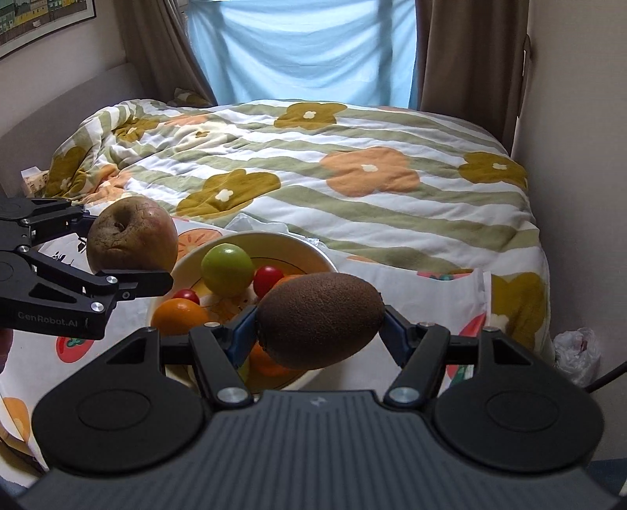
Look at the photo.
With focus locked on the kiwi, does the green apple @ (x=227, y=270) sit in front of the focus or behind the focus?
Behind the focus.
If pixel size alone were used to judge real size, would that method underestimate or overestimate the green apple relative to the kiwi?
Underestimate.
